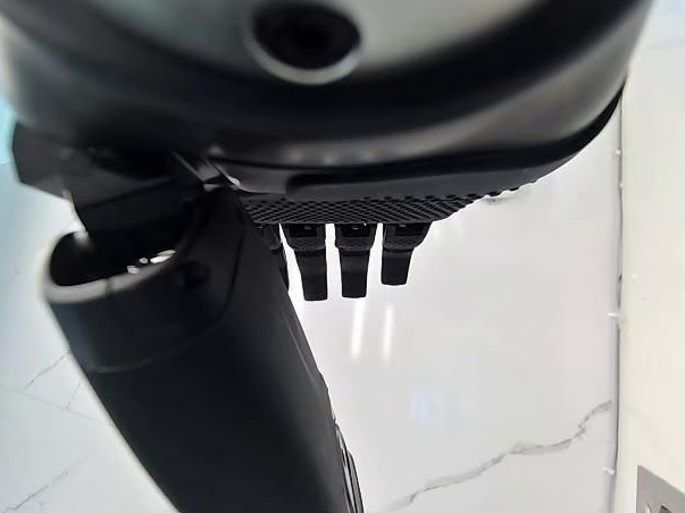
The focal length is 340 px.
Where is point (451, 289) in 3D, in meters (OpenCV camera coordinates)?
(0.146, 0.046, 0.457)

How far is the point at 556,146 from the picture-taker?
64 millimetres

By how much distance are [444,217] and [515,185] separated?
32 mm

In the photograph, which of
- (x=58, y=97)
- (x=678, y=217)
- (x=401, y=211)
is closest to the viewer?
(x=58, y=97)

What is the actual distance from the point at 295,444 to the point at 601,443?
48.2 cm

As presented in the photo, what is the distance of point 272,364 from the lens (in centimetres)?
6.2

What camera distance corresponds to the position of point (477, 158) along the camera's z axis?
6.3cm

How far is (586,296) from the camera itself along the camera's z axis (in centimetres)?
41.9

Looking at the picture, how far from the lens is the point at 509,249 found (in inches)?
17.70

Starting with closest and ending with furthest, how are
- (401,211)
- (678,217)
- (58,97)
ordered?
1. (58,97)
2. (401,211)
3. (678,217)

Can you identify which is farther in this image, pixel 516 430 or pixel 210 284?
pixel 516 430

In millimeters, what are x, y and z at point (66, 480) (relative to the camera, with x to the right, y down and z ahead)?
(-437, 355, 524)

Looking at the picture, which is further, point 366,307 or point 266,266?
point 366,307

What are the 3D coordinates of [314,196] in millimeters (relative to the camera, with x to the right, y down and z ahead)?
(-6, -12, 72)

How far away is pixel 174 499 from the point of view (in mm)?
59

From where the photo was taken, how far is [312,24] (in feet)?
0.144

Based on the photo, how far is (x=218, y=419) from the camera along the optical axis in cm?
5.6

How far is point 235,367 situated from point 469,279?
0.440 m

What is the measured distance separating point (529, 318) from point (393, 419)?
21.6cm

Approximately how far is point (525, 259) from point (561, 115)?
1.429 ft

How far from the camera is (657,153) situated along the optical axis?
15.70 inches

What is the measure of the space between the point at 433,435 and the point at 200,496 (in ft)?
1.434

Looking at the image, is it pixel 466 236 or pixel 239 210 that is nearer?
pixel 239 210
